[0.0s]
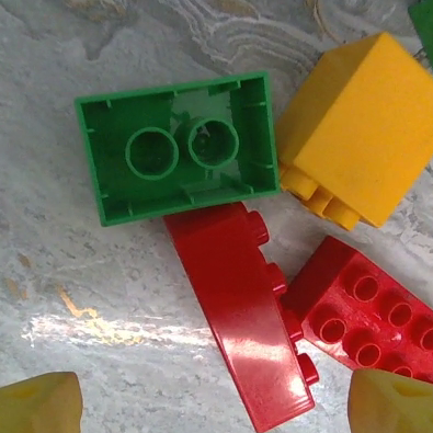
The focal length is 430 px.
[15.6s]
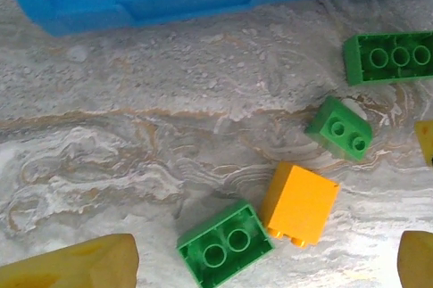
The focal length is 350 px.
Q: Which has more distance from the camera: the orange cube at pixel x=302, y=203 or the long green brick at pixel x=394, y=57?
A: long green brick
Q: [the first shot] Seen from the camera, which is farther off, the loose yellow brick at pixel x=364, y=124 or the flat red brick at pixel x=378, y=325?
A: flat red brick
